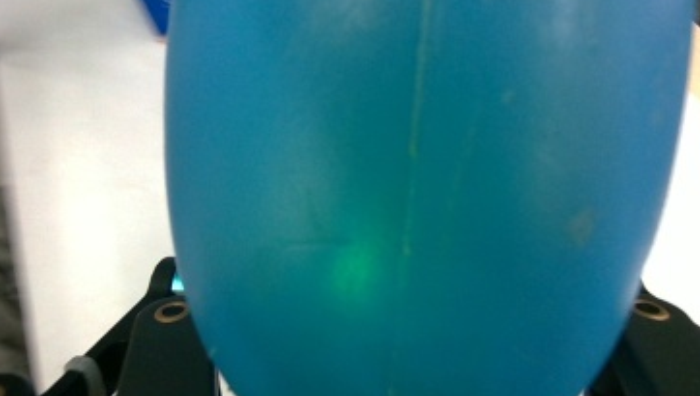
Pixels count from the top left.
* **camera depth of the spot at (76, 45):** 371 millimeters
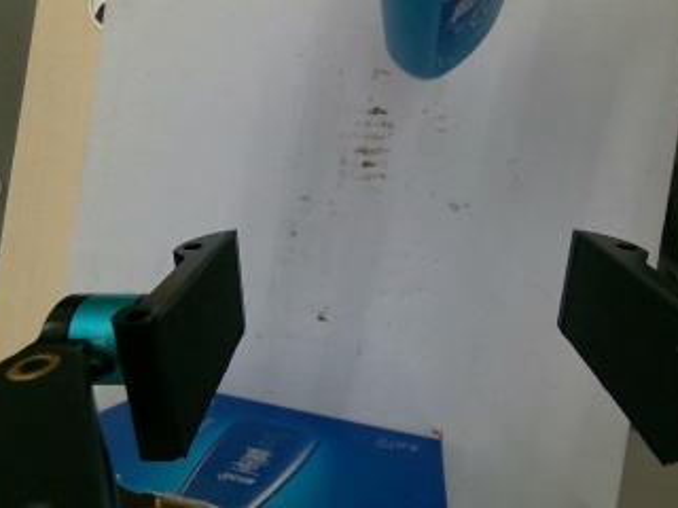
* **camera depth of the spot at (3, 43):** 1242 millimeters
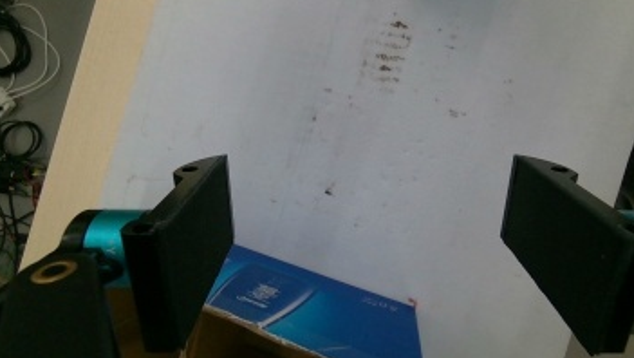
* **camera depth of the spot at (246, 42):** 415 millimeters
